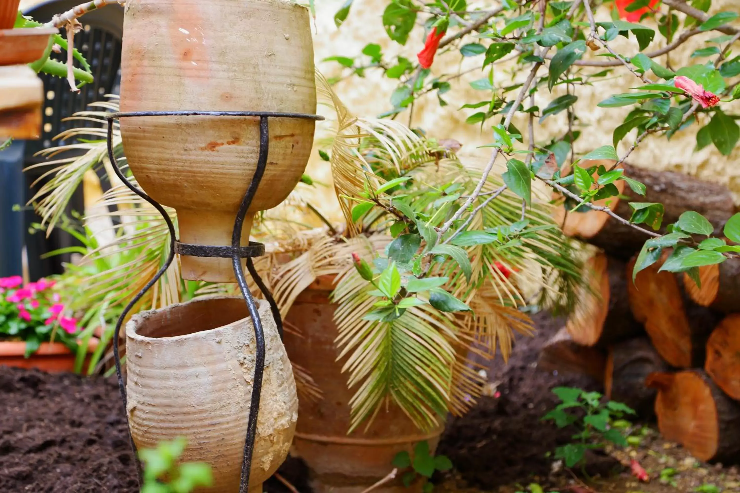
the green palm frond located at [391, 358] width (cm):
19
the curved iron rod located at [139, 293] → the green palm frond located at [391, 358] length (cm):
42
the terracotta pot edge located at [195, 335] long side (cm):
22
